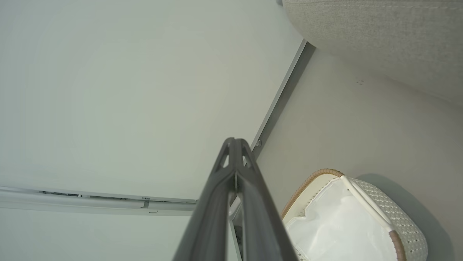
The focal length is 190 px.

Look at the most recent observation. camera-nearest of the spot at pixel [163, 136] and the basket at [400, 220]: the basket at [400, 220]
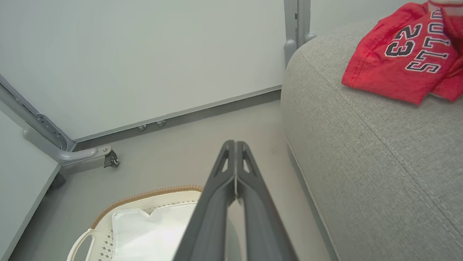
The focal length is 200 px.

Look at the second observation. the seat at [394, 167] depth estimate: 19.2cm
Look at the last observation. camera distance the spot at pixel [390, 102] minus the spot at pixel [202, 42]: -40.0cm
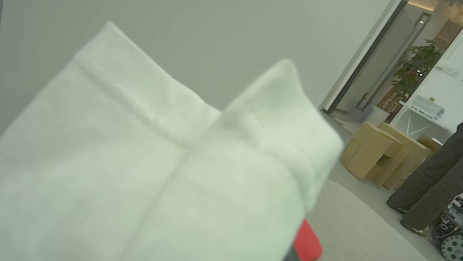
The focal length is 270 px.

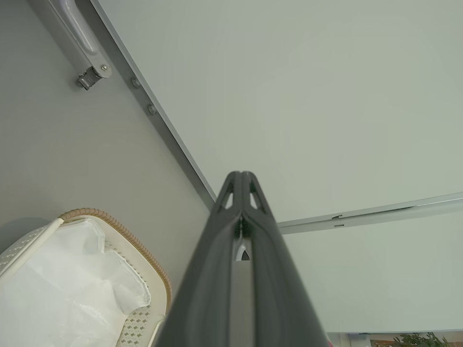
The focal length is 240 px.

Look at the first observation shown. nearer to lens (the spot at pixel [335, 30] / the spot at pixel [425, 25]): the spot at pixel [425, 25]
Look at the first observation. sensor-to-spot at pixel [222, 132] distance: 80.2cm
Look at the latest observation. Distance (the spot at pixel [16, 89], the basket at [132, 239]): 36.4cm
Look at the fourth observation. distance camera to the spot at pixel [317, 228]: 90.8cm
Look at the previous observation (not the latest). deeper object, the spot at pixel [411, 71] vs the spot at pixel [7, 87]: the spot at pixel [411, 71]
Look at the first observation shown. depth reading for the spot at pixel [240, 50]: 63.9cm
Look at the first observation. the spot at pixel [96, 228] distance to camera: 68.7cm
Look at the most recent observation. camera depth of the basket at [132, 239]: 42.9cm
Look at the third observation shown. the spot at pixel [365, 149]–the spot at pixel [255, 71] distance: 190.2cm
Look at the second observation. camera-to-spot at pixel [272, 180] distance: 56.2cm
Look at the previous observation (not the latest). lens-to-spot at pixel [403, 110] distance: 310.9cm
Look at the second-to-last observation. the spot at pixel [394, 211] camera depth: 212.7cm
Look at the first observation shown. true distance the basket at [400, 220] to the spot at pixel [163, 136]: 72.1cm
